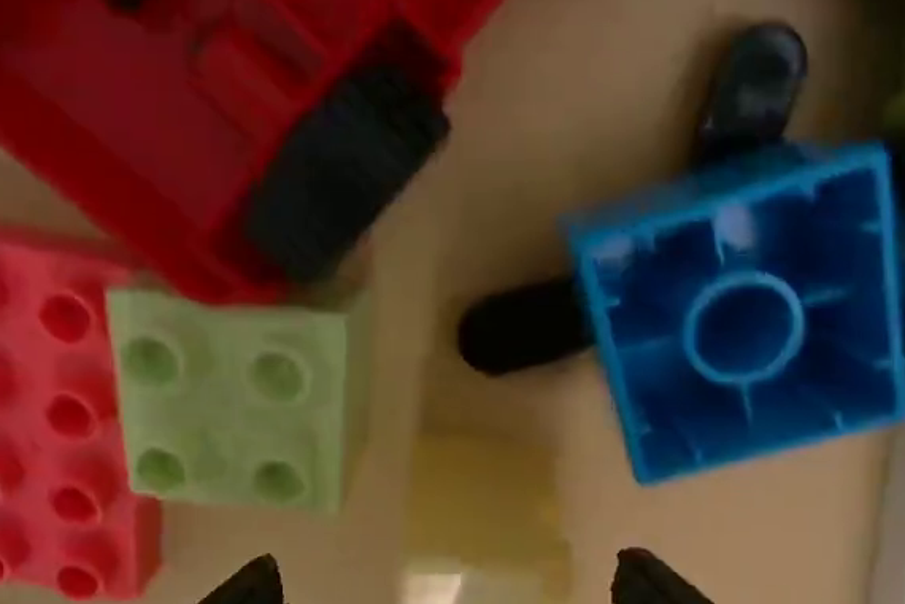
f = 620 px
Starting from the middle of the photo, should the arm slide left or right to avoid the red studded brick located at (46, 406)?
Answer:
right
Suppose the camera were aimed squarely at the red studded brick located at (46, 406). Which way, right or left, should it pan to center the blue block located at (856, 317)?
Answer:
right
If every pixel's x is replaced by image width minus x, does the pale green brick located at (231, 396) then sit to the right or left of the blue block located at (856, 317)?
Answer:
right
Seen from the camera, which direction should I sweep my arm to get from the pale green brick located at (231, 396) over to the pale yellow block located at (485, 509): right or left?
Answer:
right
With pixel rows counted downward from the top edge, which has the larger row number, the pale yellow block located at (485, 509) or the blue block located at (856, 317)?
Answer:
the pale yellow block
